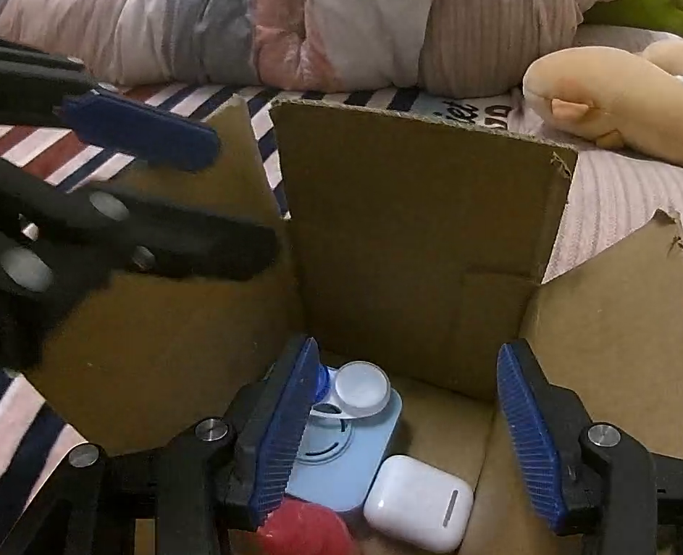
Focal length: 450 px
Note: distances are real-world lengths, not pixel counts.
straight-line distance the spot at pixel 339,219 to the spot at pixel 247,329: 7.4 cm
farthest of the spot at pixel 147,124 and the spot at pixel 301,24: the spot at pixel 301,24
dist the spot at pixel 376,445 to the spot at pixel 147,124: 18.1 cm
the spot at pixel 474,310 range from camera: 21.4 cm
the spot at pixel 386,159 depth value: 17.9 cm
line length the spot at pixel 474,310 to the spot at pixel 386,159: 8.8 cm
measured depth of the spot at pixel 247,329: 22.8 cm
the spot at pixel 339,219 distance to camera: 21.4 cm
